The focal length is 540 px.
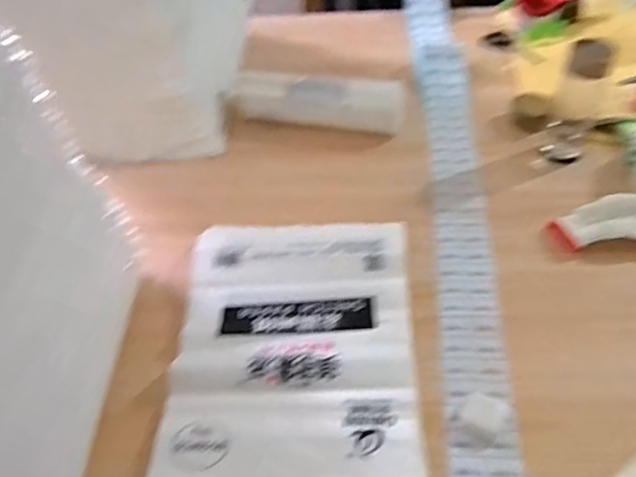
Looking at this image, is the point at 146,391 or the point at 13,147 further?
the point at 146,391

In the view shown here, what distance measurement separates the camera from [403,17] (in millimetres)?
1259

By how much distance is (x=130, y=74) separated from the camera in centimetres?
84.9

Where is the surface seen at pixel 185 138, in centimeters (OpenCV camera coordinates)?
(-23.2, -17.3, 97.0)

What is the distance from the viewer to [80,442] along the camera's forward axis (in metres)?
0.589

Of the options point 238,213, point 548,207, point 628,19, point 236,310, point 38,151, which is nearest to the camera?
point 38,151

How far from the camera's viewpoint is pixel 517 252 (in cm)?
76.4

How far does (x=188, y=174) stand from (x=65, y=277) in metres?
0.400

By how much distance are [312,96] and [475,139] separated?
29.7 cm

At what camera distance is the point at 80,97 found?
80.9 cm

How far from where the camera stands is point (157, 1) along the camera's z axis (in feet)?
2.663

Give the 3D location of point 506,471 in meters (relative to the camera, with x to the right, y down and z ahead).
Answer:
(0.206, 0.254, 0.557)

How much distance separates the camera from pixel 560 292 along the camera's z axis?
707 millimetres

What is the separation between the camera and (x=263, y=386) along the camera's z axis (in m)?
0.633

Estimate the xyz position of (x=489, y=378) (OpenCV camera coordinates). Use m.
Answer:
(0.207, 0.168, 0.624)

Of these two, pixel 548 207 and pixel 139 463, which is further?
pixel 548 207

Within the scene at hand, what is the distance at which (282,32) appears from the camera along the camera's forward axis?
4.077 ft

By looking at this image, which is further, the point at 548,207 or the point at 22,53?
the point at 548,207

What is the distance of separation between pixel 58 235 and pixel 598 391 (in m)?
0.636

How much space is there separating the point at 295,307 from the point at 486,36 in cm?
80.5

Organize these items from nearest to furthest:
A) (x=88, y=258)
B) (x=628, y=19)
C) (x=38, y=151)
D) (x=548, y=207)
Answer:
(x=38, y=151), (x=88, y=258), (x=548, y=207), (x=628, y=19)

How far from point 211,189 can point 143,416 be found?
432mm

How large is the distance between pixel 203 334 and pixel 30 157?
11.02 inches
